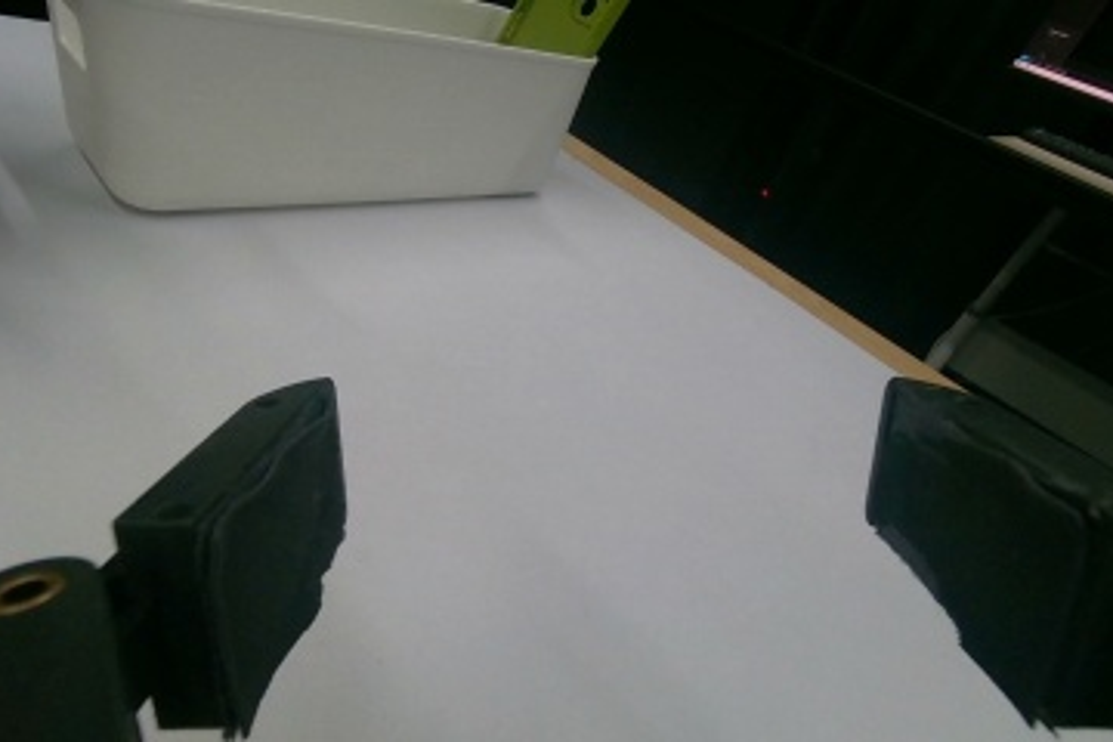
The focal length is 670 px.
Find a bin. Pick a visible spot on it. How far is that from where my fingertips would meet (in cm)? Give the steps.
Where the fingertips would meet: at (598, 410), depth ≈ 11.2 cm
Bin: at (326, 125), depth ≈ 32.2 cm
Ahead = object depth − fingertip depth = 32.2 − 11.2 = 21.0 cm
Right of the fingertips ≈ -11.4 cm
Down from the fingertips ≈ -12.5 cm
Distance = √(ahead² + right² + down²) = √(21.0² + (-11.4)² + (-12.5)²) = 27.0 cm
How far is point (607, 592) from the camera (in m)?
0.217
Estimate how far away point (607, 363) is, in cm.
32.7
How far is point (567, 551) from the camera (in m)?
0.225
